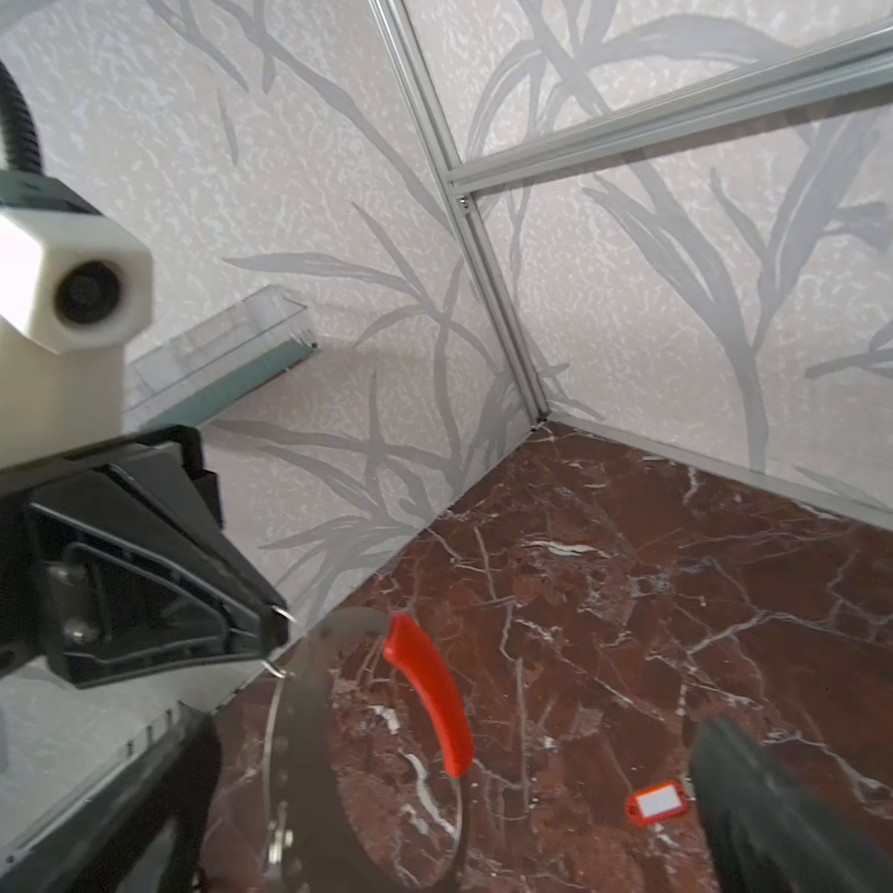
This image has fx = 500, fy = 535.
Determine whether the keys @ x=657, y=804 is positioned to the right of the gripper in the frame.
Yes.

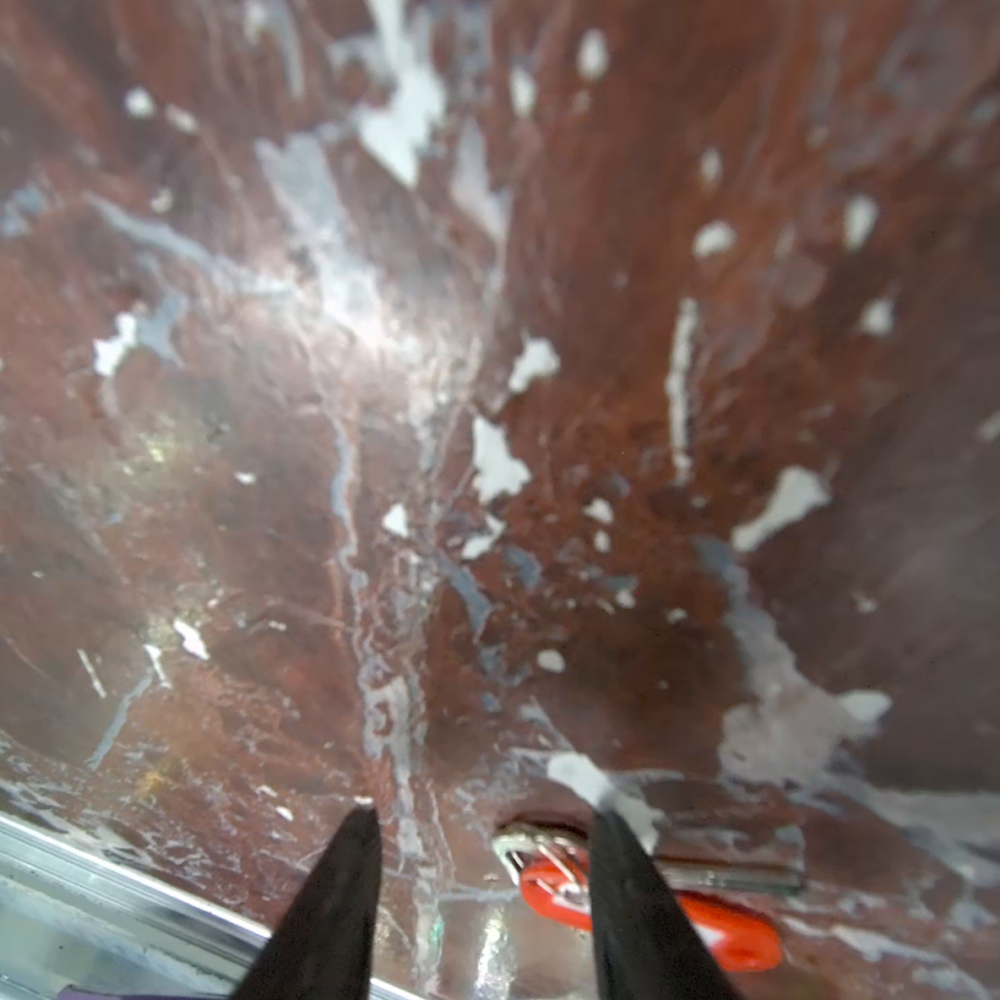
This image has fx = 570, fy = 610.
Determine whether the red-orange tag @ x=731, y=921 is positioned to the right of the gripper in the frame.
Yes.

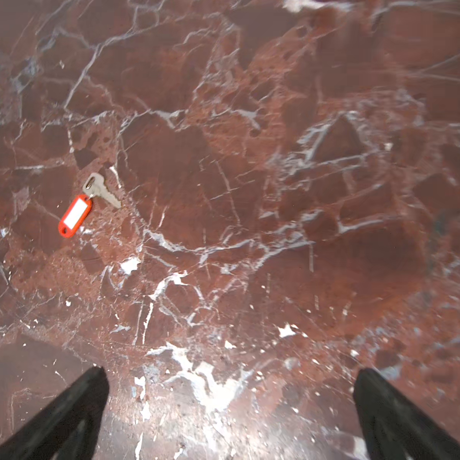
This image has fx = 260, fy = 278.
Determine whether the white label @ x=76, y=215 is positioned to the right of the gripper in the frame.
No.

